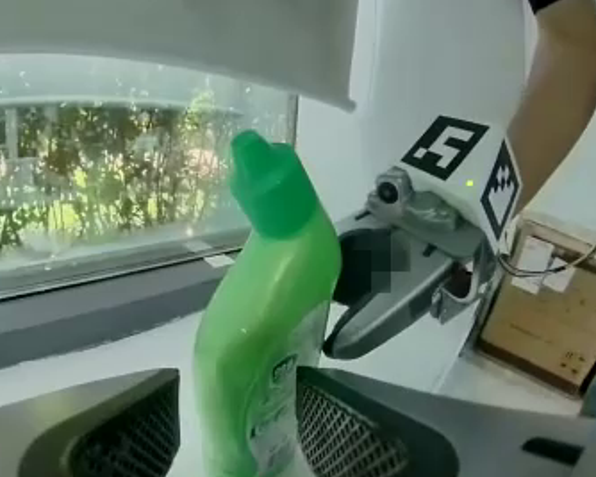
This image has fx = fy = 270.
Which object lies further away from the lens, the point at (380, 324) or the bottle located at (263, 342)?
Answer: The point at (380, 324)
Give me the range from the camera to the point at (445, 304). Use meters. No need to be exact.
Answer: Roughly 0.19 m
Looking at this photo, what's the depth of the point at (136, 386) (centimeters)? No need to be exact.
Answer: Roughly 7 cm
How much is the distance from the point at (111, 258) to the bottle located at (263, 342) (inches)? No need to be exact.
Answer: Roughly 16 in
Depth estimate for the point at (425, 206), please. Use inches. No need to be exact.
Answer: Roughly 7 in
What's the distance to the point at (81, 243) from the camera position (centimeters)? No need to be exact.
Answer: Roughly 37 cm
